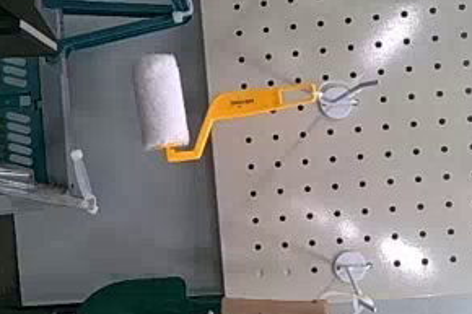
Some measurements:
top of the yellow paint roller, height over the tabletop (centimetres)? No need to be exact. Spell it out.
Twelve centimetres.
